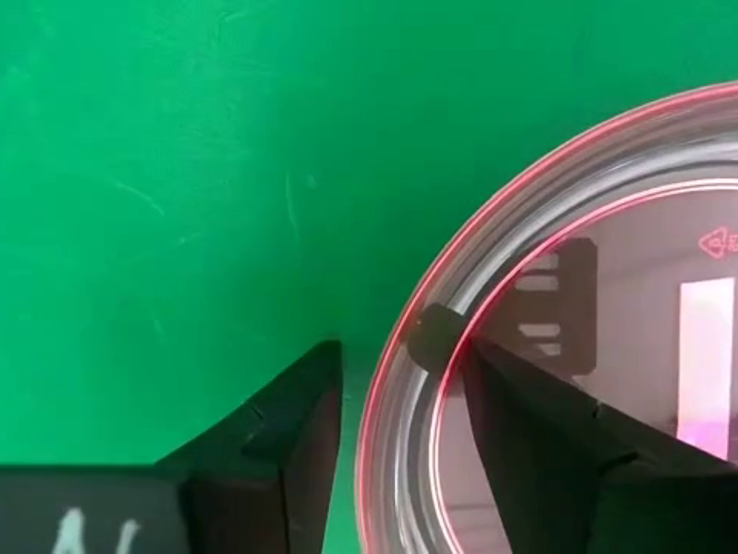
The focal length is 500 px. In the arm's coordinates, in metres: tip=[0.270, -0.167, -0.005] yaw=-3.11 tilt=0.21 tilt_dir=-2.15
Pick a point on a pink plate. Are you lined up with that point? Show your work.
Pink plate: pixel (658, 339)
Going straight down, the gripper lands at: (400, 368)
Error right in the picture: about 0.061 m
Error up in the picture: about 0.004 m
Picture right, in the arm's axes = (cos(yaw), sin(yaw)) = (cos(-3.11), sin(-3.11)) = (-1.000, -0.032)
Picture up, in the arm's axes = (-sin(yaw), cos(yaw)) = (0.032, -1.000)
Move = error right * picture right + error up * picture up = 0.061 * (-1.000, -0.032) + 0.004 * (0.032, -1.000) = (-0.061, -0.006) m
Goal = tip + move = (0.270, -0.167) + (-0.061, -0.006) = (0.209, -0.173) m
Length of the move = sqrt((-0.061)^2 + (-0.006)^2) = 0.061 m
Lined up (within 0.02 m)? 0.061 >= 0.02, so no
